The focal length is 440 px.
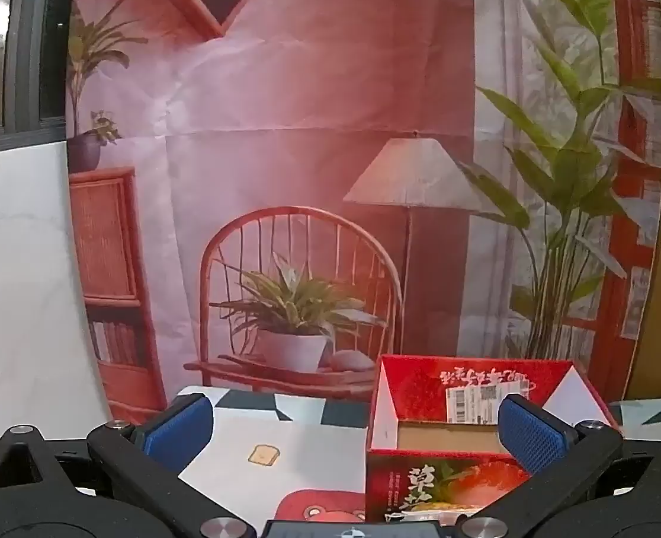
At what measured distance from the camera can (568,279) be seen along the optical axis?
0.71 metres

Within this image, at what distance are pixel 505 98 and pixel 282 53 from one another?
0.38 meters

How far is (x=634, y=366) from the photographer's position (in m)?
0.71

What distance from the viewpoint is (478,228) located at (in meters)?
0.72

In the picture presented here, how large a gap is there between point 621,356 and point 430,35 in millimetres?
687

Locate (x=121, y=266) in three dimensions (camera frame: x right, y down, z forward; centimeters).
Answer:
(-43.7, -0.9, 85.8)

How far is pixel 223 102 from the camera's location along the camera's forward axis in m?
0.73

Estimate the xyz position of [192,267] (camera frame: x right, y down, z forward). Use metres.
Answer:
(-0.266, -0.004, 0.831)

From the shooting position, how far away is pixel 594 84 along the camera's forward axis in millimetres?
608

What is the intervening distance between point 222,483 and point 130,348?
0.51 metres

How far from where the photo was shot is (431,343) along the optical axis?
797 millimetres

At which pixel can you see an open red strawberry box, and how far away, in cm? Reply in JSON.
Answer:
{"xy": [481, 427], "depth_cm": 60.9}

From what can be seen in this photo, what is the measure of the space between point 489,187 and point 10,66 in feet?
3.97

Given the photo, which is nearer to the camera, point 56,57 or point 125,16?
point 125,16

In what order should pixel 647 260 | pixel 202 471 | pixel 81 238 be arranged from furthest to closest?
pixel 81 238 → pixel 647 260 → pixel 202 471

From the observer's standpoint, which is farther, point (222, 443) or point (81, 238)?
point (81, 238)

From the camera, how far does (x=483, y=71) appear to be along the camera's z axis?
644mm

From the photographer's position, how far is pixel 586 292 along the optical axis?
711mm

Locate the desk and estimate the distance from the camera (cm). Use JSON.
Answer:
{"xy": [256, 427], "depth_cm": 64.9}
